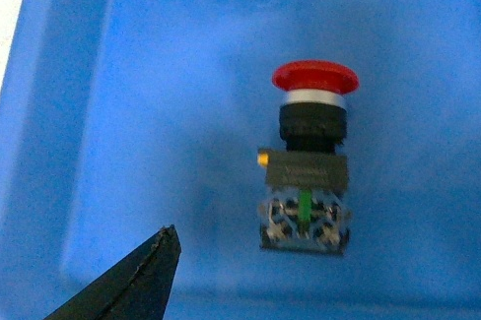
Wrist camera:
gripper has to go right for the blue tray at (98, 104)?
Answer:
no
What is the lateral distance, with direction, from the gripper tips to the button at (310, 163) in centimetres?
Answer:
0.3 cm left
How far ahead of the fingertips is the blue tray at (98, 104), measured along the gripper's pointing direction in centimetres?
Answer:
10.7 cm
